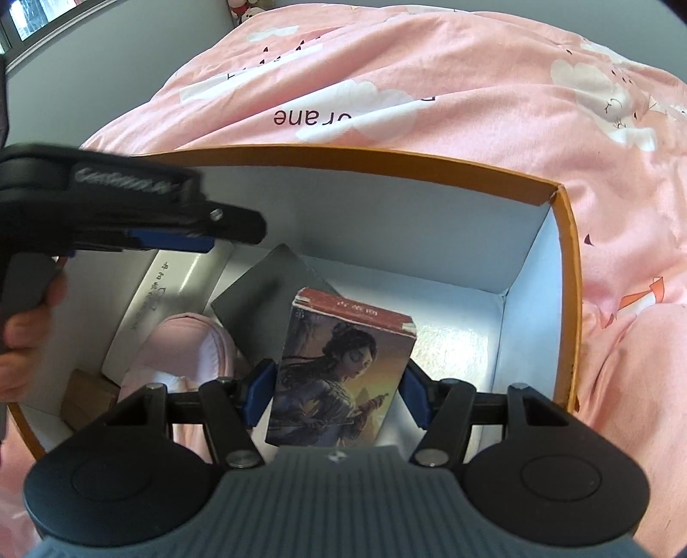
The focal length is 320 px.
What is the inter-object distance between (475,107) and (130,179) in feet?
0.928

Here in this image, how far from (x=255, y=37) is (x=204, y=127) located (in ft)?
1.477

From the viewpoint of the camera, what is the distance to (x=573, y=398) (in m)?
0.081

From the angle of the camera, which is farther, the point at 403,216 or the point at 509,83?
the point at 509,83

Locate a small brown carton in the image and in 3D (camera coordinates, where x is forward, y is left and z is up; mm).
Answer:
(88,386), at (174, 182, -70)

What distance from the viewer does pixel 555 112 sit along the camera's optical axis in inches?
8.86

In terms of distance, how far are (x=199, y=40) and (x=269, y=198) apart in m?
1.776

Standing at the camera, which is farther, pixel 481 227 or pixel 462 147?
pixel 462 147

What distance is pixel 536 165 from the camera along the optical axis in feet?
0.710

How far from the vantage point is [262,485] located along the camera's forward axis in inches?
1.92

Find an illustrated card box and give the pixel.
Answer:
(344, 356)

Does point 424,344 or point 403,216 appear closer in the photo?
point 403,216

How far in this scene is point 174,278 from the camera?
23.7cm

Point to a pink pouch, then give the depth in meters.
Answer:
(185,348), 0.178 meters

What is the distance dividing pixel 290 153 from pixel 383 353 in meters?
0.112

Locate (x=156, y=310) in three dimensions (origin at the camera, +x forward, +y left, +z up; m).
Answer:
(0.225, 0.144, -0.015)

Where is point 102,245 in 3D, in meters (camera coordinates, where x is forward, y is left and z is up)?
(0.147, 0.135, 0.026)

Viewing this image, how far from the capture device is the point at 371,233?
0.200 meters

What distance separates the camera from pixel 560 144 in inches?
8.46

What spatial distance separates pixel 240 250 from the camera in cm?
27.0

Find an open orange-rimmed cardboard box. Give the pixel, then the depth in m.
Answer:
[344,157], 0.150 m
